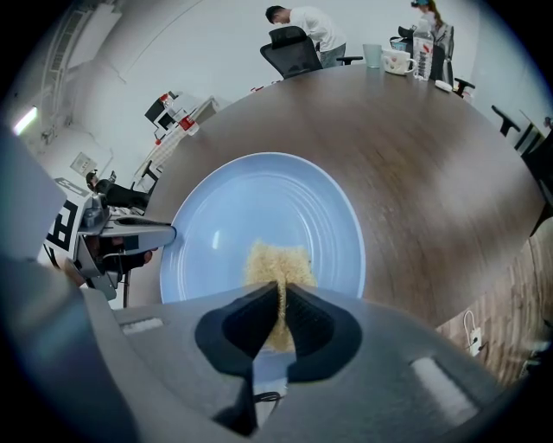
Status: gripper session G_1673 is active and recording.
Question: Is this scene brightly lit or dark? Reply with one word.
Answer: Bright

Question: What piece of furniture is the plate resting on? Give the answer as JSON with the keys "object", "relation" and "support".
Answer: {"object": "plate", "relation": "on", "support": "table"}

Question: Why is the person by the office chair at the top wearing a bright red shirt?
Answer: The shirt that person is wearing is white, not red.

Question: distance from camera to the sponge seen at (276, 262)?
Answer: 4.9 inches

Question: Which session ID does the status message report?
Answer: G_1673

